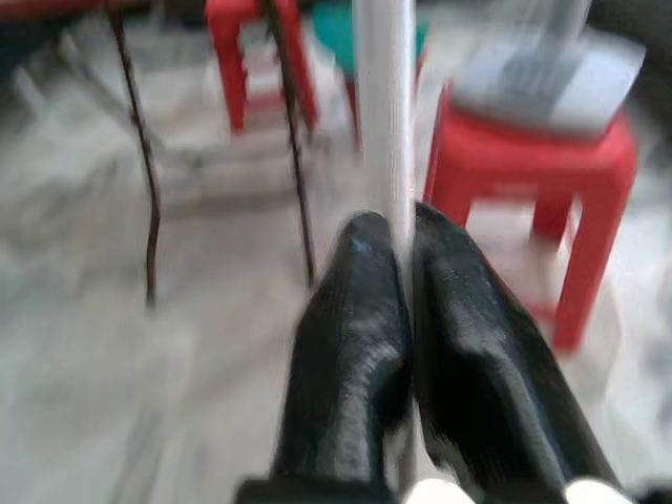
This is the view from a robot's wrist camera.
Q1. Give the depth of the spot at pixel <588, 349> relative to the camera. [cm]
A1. 96.3 centimeters

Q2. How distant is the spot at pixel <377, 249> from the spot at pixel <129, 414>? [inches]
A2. 40.3 inches

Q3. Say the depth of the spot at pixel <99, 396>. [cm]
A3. 96.1 centimeters

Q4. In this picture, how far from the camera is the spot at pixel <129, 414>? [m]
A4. 0.923 meters

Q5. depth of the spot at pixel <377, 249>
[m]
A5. 0.072 meters

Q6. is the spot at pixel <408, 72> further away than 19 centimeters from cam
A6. no

